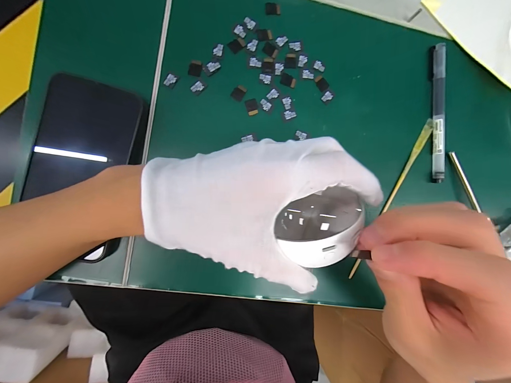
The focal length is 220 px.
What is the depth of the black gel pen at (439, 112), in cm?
23.0
